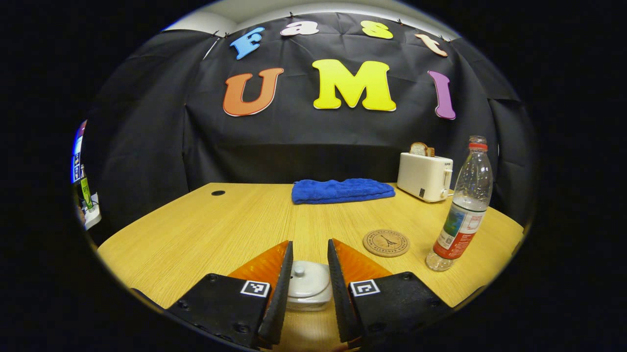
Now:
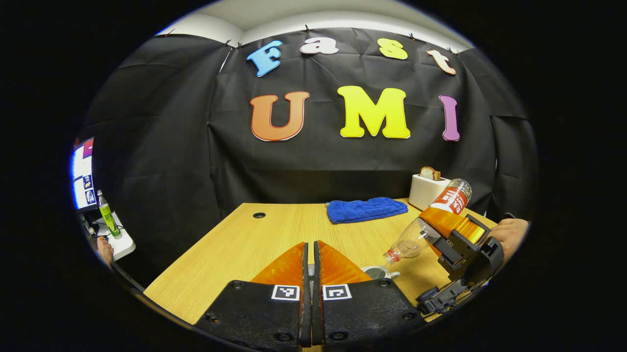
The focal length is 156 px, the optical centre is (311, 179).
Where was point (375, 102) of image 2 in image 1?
[354, 74]
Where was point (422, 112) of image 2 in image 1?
[410, 86]
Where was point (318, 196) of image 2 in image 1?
[289, 175]
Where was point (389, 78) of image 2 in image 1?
[371, 54]
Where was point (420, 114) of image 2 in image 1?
[407, 88]
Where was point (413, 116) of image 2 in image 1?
[399, 89]
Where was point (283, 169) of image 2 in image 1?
[251, 146]
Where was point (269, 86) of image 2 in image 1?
[246, 66]
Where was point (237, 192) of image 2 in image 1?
[207, 171]
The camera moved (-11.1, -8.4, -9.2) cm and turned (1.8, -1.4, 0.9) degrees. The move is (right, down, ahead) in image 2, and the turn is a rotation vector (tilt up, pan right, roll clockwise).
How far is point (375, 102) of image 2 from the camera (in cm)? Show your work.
In image 1: (354, 74)
Lens distortion: too large to triangulate
Depth ≈ 59.7 cm
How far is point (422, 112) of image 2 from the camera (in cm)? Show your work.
In image 1: (410, 86)
Lens distortion: too large to triangulate
Depth ≈ 55.8 cm
